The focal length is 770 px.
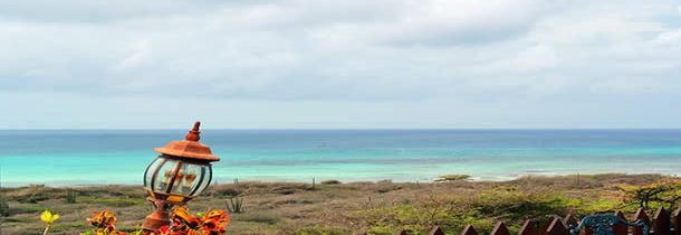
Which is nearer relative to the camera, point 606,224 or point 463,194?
point 606,224

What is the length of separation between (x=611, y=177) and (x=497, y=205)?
17.4m

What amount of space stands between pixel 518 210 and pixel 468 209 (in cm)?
65

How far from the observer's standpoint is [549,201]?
352 inches

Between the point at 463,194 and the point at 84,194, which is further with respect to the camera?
the point at 84,194

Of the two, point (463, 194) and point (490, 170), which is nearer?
point (463, 194)

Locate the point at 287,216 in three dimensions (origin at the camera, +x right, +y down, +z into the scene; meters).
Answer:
(-1.11, 2.07, 16.14)

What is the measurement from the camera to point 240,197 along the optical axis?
22.4 meters

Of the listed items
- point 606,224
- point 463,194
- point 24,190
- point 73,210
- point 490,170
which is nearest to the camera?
point 606,224

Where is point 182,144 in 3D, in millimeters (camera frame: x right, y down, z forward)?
(-710, 123, 3467)

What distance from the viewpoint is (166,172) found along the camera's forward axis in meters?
3.47

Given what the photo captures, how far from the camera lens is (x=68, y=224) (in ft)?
50.5

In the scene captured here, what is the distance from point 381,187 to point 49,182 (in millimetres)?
29639

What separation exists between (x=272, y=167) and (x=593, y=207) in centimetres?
5411

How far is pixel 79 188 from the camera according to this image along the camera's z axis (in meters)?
25.8

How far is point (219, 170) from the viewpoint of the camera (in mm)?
57438

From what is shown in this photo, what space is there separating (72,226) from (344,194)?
9359 millimetres

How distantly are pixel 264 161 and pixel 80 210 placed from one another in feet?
170

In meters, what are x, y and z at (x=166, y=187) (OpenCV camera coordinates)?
(-0.79, 0.32, 3.49)

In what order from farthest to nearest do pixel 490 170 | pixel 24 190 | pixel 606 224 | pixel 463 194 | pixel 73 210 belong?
pixel 490 170 → pixel 24 190 → pixel 73 210 → pixel 463 194 → pixel 606 224

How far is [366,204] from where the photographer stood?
11.9m

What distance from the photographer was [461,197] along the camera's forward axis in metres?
8.81

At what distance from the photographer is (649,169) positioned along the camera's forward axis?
4966 centimetres
